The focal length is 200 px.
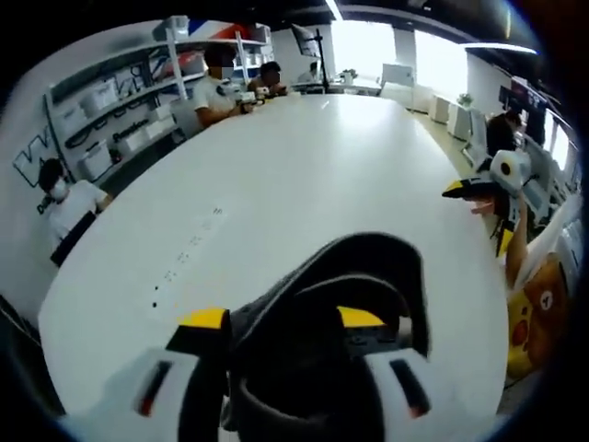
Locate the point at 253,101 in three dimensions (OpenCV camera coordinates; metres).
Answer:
(-0.267, -0.863, 1.192)

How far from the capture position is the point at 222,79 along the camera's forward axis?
47.65 inches

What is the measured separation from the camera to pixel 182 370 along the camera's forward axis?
46mm

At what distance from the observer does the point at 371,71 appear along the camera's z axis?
12.832 feet

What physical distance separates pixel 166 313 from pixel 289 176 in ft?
1.30

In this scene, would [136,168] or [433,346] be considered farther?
[136,168]

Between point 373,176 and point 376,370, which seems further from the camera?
point 373,176

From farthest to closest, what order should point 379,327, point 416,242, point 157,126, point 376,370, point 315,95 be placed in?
point 157,126 > point 315,95 > point 416,242 > point 379,327 > point 376,370

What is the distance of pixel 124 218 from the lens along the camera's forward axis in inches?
17.30

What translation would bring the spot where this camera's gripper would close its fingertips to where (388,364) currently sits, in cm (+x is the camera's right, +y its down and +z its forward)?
(4.2, 0.6, -7.1)

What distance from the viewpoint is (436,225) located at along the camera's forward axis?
299mm

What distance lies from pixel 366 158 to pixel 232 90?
4.207 ft

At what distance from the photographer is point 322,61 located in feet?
5.00

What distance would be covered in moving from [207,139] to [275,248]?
784 millimetres

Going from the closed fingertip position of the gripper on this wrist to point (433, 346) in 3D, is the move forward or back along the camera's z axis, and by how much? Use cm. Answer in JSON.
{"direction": "forward", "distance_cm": 3.2}

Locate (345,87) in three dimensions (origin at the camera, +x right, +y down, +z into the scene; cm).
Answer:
(98.9, -240.2, 275.6)

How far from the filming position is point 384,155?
1.688ft

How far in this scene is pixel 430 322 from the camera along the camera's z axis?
18.1cm

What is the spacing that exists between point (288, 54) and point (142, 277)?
230.27 inches

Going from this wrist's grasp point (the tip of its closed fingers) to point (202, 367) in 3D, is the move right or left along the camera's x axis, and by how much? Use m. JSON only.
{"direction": "left", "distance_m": 0.032}

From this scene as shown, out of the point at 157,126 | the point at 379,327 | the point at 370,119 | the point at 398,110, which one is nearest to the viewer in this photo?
the point at 379,327

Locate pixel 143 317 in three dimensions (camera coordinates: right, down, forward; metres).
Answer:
(-0.246, 0.161, 0.222)

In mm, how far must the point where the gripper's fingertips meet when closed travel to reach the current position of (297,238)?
197

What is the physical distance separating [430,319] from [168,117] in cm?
294.7

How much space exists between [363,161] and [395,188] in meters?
0.14

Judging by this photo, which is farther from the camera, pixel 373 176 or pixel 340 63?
pixel 340 63

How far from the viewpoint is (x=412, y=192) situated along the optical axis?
1.230 feet
